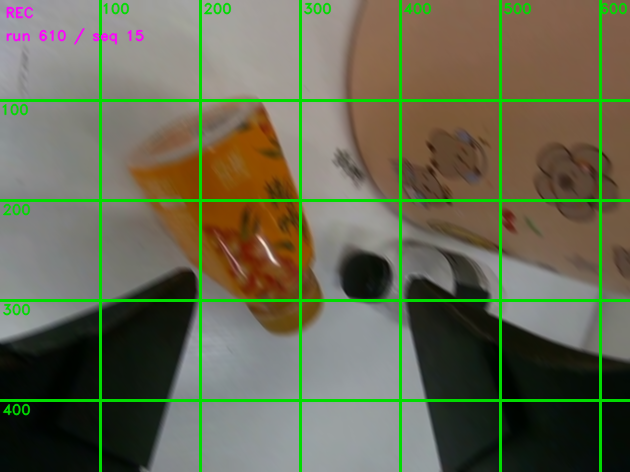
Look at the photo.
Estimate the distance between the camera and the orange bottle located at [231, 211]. 151 mm.
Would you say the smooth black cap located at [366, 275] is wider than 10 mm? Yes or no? Yes.
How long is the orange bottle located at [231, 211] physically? 116 mm.
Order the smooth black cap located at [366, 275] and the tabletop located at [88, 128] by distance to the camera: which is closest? The tabletop.
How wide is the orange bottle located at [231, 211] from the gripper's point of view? 56 mm.
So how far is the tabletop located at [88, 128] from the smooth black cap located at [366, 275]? 166 mm.
